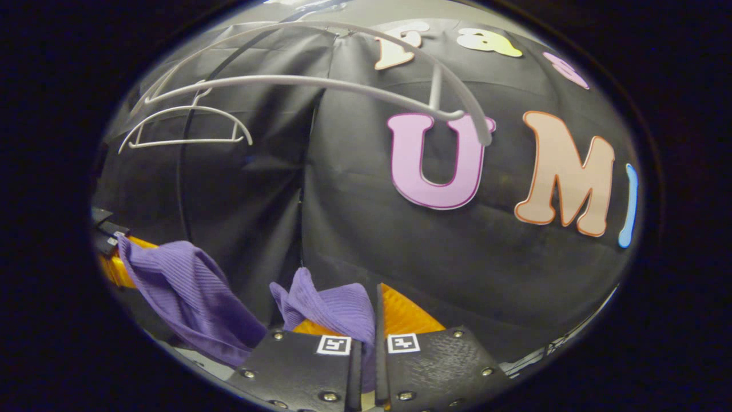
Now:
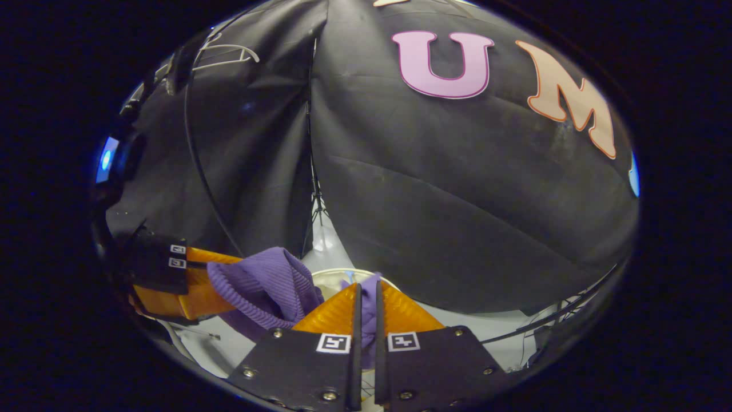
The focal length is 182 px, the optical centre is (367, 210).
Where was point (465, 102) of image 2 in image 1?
[451, 213]
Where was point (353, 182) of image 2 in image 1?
[338, 277]
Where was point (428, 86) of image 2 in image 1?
[416, 193]
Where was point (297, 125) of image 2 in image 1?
[289, 214]
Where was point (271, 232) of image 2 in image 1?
[262, 311]
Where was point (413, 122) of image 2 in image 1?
[397, 232]
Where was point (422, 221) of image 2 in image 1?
hidden
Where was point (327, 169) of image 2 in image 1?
[315, 264]
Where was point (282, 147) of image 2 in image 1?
[273, 235]
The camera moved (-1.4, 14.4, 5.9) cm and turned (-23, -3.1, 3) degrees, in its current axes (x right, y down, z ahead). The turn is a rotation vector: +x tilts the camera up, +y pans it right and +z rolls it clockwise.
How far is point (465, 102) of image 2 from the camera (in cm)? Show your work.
Match in image 1: (451, 213)
Lens distortion: too large to triangulate
Depth by eye: about 34.1 cm
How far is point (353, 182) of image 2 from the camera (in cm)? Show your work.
Match in image 1: (338, 277)
Lens distortion: too large to triangulate
Depth by eye: about 70.8 cm
